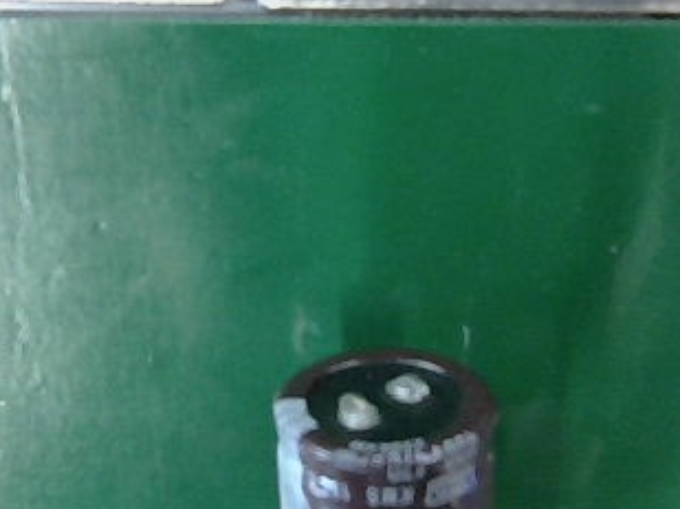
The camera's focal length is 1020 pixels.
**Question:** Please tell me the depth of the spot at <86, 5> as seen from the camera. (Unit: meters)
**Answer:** Approximately 0.140 meters

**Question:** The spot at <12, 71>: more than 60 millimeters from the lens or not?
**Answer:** Yep

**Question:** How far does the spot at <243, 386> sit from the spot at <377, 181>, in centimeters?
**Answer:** Approximately 4.0 centimeters

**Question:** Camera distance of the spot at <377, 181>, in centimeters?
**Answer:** Approximately 14.5 centimeters

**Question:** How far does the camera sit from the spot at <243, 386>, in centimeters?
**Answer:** Approximately 16.0 centimeters

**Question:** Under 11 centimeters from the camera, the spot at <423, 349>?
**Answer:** Nope

